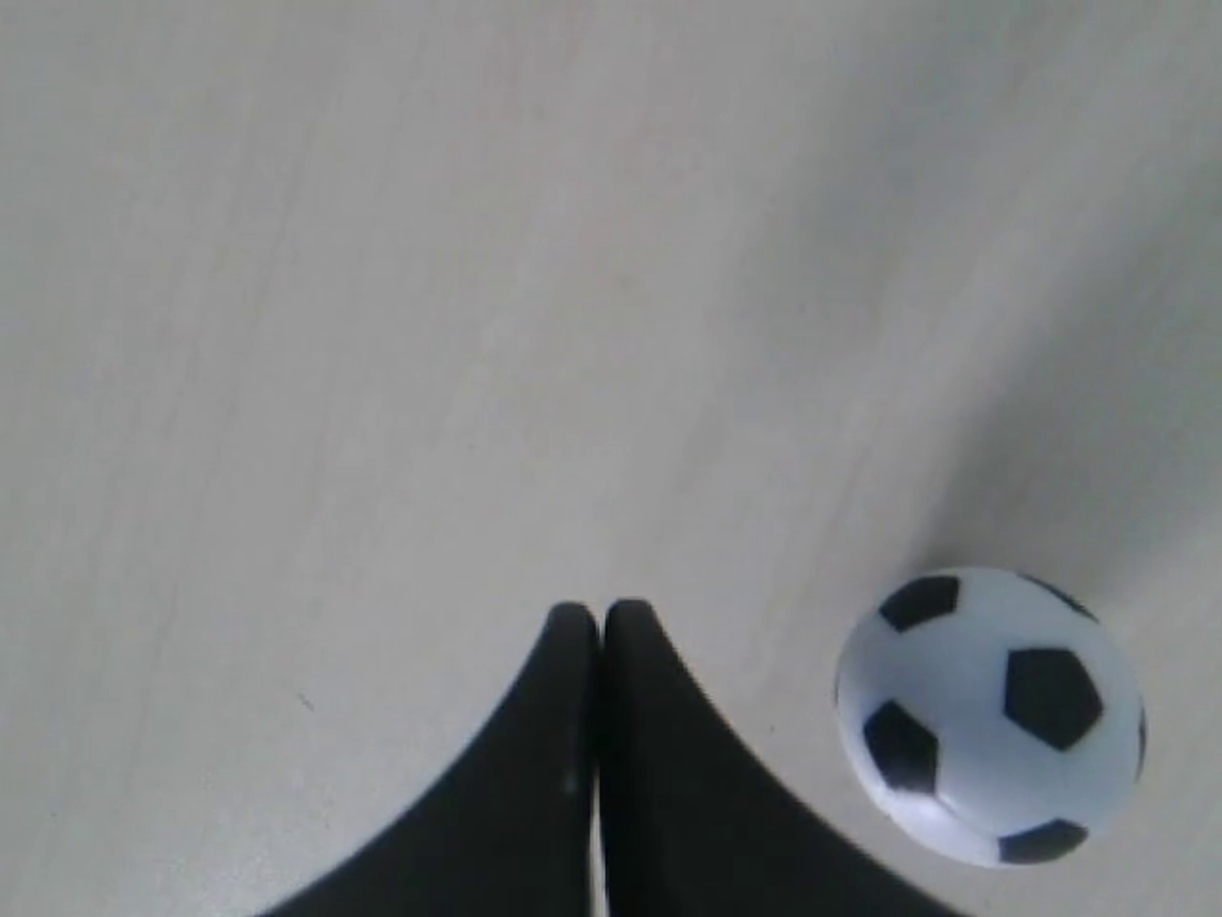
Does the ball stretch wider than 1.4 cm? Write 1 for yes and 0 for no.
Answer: 1
